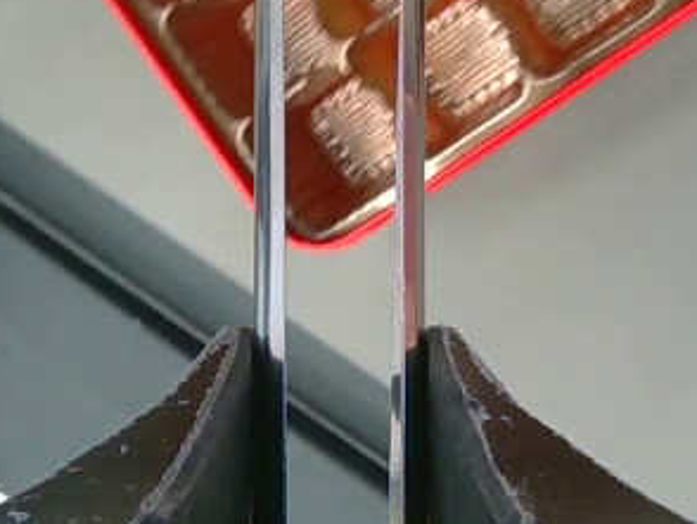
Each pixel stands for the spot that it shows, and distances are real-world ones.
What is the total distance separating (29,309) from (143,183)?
0.08 meters

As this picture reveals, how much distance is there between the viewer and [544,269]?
325 millimetres

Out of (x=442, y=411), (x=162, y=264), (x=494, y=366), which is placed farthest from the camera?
(x=162, y=264)

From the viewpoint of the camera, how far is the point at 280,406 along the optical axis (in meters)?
0.13

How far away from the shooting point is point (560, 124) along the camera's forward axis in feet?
1.01

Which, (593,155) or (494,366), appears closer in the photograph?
(593,155)

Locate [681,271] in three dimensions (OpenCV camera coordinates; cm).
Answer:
(11.2, 0.3, 31.0)

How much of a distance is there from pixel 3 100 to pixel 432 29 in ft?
0.60

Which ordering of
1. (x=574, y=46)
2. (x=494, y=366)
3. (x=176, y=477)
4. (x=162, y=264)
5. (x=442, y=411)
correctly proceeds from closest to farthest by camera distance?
(x=176, y=477) < (x=442, y=411) < (x=574, y=46) < (x=494, y=366) < (x=162, y=264)

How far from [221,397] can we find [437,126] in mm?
215

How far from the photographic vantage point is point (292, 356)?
37.7 centimetres

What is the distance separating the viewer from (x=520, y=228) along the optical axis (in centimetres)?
32.4

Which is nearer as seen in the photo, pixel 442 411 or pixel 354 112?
pixel 442 411

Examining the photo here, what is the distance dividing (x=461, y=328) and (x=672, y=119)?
0.344 ft

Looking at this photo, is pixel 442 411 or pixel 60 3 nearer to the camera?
pixel 442 411

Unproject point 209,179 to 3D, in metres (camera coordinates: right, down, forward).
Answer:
(-0.053, -0.032, 0.358)

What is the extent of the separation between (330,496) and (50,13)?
221 mm

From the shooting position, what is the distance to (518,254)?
0.33 metres

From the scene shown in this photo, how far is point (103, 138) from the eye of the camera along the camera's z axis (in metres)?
0.37

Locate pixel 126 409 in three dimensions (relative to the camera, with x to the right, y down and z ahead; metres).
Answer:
(-0.093, 0.062, 0.397)

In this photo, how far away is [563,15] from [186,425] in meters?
0.23

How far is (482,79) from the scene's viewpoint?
303 millimetres

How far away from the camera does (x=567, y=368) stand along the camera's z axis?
13.11 inches
